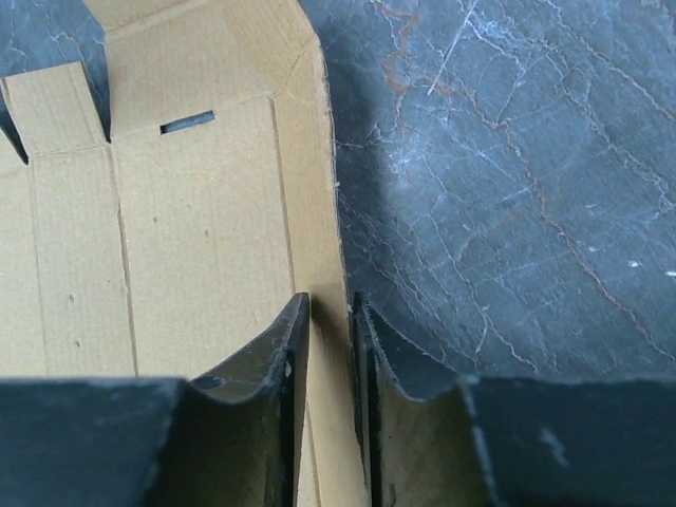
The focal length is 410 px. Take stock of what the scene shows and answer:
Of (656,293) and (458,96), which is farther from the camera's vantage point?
(458,96)

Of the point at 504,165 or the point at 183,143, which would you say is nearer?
the point at 504,165

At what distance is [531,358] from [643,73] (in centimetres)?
10.0

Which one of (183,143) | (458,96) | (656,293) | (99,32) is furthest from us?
(99,32)

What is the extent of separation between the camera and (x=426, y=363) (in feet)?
0.281

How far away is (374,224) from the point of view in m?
0.160

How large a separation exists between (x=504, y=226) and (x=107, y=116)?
18.9 centimetres

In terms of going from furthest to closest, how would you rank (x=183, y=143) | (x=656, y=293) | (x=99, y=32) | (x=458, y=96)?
(x=99, y=32) → (x=183, y=143) → (x=458, y=96) → (x=656, y=293)

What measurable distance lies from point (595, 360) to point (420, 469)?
0.395 feet

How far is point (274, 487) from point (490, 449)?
0.167 ft

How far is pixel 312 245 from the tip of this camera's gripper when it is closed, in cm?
2.4

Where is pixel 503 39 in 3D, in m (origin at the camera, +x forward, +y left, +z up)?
(0.146, -0.060, 0.076)

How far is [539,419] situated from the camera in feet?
0.105

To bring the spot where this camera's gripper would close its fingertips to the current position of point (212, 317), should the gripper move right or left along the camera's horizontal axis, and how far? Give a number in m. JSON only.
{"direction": "left", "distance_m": 0.052}

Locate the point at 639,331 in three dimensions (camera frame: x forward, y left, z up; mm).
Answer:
(132, -98, -25)

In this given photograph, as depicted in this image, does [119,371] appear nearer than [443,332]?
No

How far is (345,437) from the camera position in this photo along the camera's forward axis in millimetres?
145

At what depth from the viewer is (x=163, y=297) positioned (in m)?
0.187

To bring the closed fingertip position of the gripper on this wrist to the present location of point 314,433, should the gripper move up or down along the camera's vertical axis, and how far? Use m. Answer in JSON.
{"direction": "down", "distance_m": 0.053}

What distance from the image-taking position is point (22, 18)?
225 mm

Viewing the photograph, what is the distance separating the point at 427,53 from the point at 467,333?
10.5 centimetres

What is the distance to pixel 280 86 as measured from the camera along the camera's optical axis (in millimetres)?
169

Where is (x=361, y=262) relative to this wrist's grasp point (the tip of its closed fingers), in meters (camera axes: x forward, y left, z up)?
(0.013, -0.012, 0.015)

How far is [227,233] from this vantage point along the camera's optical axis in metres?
0.179

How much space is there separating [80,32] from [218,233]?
0.450 ft

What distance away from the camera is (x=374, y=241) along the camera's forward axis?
16.0 centimetres

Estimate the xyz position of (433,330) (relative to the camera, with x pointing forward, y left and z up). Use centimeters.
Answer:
(15.3, -3.6, -2.8)
